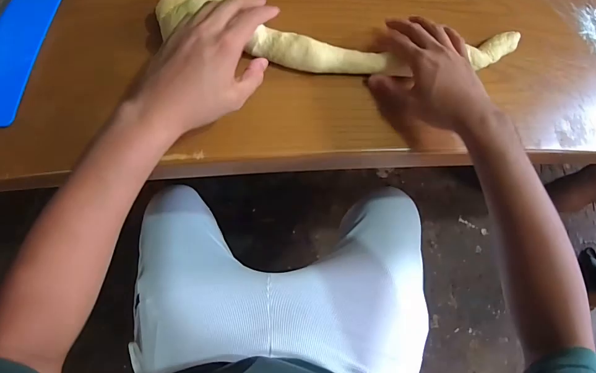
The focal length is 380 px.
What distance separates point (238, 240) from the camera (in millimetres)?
1100

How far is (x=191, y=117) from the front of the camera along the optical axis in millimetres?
308

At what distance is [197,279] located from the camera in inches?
22.26

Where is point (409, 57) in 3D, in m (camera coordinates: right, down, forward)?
(0.126, -0.144, 0.396)

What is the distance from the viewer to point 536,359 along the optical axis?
0.948 ft

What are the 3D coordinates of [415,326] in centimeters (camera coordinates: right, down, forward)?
(20.3, 23.5, 59.8)

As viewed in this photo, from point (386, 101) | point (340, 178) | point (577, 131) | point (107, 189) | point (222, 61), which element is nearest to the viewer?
point (107, 189)

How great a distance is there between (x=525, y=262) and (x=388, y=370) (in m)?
0.300

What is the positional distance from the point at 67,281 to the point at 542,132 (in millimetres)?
600

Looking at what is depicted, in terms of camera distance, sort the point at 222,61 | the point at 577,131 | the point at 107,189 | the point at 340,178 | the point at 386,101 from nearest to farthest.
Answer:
the point at 107,189
the point at 222,61
the point at 386,101
the point at 577,131
the point at 340,178

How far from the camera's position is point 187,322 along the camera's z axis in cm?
52.4

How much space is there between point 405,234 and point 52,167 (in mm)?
553

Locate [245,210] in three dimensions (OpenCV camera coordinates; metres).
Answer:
(-0.153, 0.070, 1.116)

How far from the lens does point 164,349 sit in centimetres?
50.0

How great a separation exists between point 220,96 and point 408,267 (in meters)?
0.447

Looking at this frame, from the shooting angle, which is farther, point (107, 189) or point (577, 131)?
point (577, 131)

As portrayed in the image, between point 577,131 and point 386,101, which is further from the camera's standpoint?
point 577,131

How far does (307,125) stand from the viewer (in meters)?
0.409

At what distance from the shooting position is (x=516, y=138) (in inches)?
13.53

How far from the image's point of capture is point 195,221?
0.649m

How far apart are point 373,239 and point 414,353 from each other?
207 millimetres

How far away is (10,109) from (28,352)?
12.12 inches
